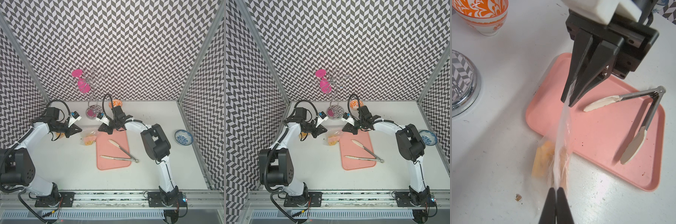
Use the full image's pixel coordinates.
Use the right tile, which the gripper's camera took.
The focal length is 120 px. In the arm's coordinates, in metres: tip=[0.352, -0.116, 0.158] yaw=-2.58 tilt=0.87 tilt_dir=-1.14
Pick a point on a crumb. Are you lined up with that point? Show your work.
Crumb: pixel (518, 197)
Where the gripper would land if lowered vertically: (537, 180)
Error right in the picture ≈ -0.031 m
Error up in the picture ≈ -0.025 m
Picture right, in the arm's axes = (cos(yaw), sin(yaw)) = (cos(-2.58), sin(-2.58)) = (-0.846, -0.533)
Picture up, in the arm's axes = (-sin(yaw), cos(yaw)) = (0.533, -0.846)
Move = error right × picture right + error up × picture up = -0.031 × (-0.846, -0.533) + (-0.025) × (0.533, -0.846) = (0.013, 0.038) m
Goal = tip + move = (0.352, -0.116) + (0.013, 0.038) = (0.365, -0.078) m
Length of the move = √(0.013² + 0.038²) = 0.040 m
Lined up (within 0.02 m)? 0.040 ≥ 0.02, so no
